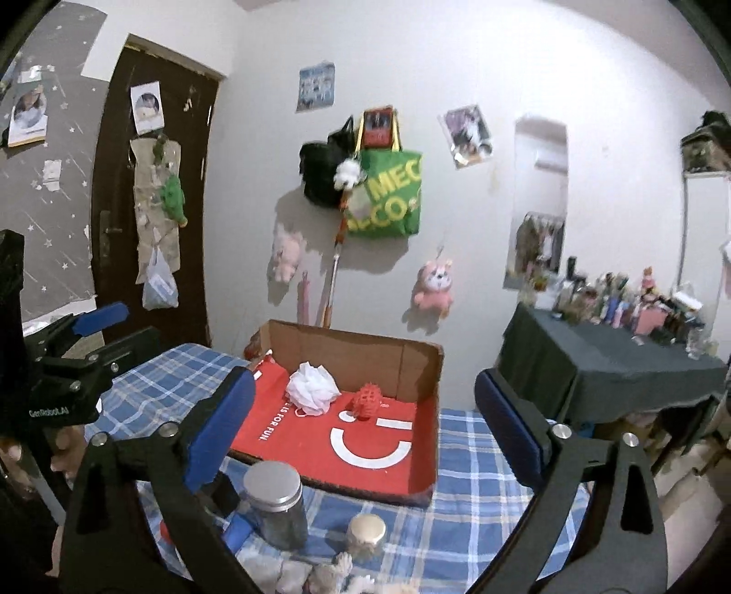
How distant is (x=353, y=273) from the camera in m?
1.406

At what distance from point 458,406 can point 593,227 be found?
1.224m

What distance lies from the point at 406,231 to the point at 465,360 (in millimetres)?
737

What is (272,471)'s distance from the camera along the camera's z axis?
0.225 m

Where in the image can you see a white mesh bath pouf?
[313,389]

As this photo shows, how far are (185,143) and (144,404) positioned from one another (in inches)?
59.05

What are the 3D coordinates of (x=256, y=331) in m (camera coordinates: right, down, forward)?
(-0.662, 0.244, 1.648)

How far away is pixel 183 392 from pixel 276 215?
44.87 inches

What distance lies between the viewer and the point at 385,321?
1.426m

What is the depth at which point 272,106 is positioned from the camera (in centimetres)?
128.9

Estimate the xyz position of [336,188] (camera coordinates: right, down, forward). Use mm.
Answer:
(-109, -415, 1076)

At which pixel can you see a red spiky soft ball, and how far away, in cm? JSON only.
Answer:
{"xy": [366, 401], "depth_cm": 47.3}

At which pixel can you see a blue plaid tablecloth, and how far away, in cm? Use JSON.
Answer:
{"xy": [475, 466], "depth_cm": 36.7}

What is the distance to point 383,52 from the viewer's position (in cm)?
108.0

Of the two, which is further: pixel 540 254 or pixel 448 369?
pixel 448 369

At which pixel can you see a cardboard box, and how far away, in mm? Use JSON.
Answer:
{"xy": [352, 352], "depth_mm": 545}

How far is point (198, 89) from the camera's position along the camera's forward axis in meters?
1.181

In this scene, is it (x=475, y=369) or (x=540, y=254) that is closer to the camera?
(x=540, y=254)

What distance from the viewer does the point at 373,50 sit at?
1.086 metres

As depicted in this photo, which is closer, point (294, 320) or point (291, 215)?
point (291, 215)

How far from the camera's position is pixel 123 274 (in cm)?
101.2
